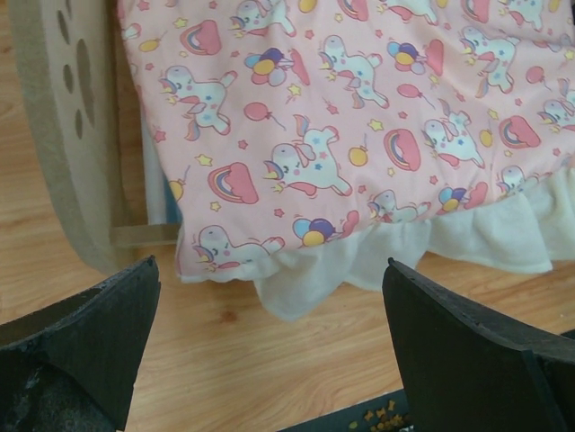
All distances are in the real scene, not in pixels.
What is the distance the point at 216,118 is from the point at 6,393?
211 mm

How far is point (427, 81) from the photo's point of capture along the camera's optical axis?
306mm

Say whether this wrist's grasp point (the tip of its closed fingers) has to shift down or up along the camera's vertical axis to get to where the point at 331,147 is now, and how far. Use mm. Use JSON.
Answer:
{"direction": "up", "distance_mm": 65}

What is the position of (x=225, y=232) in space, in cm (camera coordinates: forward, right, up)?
(23.8, -3.8, -1.0)

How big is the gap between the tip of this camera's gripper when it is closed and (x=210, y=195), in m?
0.104

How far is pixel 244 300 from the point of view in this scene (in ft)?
1.280

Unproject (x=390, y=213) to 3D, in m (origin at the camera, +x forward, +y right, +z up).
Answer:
(0.276, 0.072, 0.002)

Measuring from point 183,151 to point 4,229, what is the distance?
236mm

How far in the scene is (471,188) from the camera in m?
0.297

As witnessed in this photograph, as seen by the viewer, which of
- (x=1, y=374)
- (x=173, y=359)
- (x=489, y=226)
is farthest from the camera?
(x=173, y=359)

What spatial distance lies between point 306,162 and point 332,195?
0.028 metres

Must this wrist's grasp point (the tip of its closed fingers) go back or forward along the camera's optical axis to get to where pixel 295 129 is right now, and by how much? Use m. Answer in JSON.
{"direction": "forward", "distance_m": 0.106}

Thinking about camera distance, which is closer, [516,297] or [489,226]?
[489,226]

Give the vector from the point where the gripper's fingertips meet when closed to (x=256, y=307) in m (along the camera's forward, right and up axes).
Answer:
(0.242, -0.025, -0.073)

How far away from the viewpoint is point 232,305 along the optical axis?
386mm

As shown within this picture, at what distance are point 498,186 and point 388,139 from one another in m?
0.102

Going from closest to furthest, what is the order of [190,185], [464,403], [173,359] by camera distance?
[464,403] → [190,185] → [173,359]

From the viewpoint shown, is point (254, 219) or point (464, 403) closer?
point (464, 403)

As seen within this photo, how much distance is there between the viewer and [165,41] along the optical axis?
263 millimetres

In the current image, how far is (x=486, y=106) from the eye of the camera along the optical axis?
32.2 cm

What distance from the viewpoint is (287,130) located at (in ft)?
0.830

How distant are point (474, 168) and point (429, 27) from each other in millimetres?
116

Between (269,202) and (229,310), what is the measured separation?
17.9cm

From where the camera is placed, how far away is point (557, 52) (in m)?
0.331

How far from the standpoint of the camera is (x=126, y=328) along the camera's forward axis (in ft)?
0.366

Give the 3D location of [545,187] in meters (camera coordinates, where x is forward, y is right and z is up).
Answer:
(0.335, 0.220, 0.024)

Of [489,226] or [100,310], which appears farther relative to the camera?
[489,226]
